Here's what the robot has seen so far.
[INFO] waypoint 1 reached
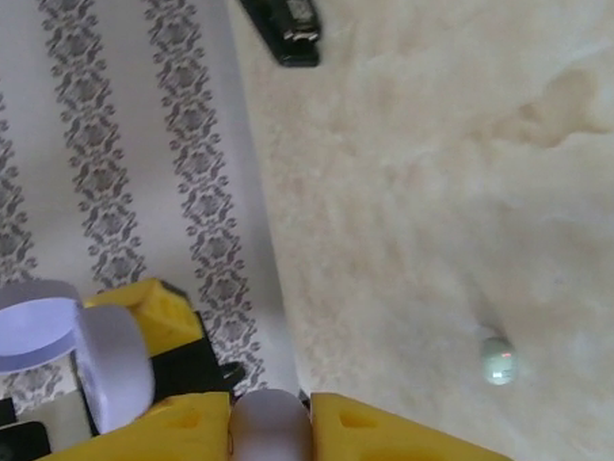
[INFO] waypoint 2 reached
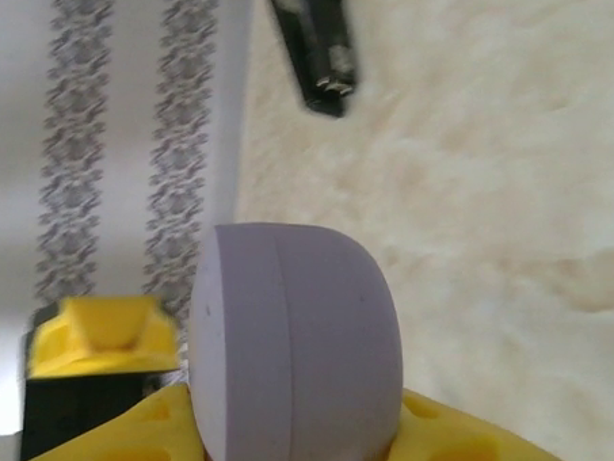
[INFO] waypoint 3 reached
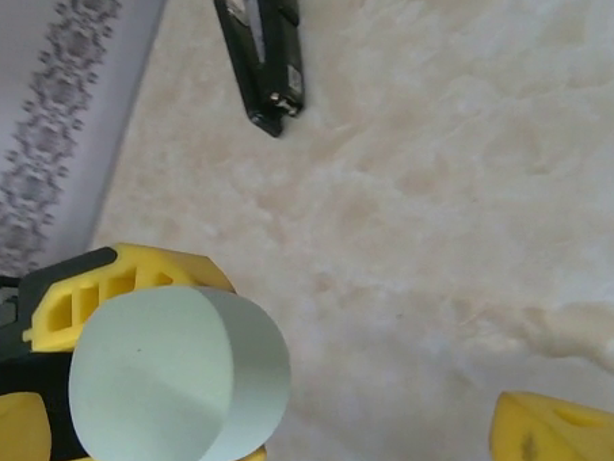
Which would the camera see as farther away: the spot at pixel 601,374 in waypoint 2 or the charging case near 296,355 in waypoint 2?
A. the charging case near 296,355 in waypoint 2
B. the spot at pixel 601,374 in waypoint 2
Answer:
B. the spot at pixel 601,374 in waypoint 2
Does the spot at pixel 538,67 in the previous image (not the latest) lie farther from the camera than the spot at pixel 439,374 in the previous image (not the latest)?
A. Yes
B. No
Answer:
B. No
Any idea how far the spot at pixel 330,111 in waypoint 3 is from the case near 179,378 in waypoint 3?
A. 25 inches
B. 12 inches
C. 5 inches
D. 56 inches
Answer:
B. 12 inches
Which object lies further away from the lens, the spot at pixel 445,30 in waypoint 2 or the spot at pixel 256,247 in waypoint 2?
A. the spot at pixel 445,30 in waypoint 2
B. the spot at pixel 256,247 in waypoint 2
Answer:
A. the spot at pixel 445,30 in waypoint 2
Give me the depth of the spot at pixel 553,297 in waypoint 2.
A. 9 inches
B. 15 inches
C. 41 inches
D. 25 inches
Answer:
A. 9 inches
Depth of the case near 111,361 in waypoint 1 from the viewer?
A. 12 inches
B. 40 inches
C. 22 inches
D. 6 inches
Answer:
D. 6 inches
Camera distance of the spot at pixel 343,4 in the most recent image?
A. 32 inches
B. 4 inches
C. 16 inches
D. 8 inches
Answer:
C. 16 inches
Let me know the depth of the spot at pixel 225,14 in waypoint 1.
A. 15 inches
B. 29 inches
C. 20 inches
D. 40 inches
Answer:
B. 29 inches
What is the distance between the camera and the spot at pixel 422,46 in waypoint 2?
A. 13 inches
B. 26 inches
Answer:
A. 13 inches
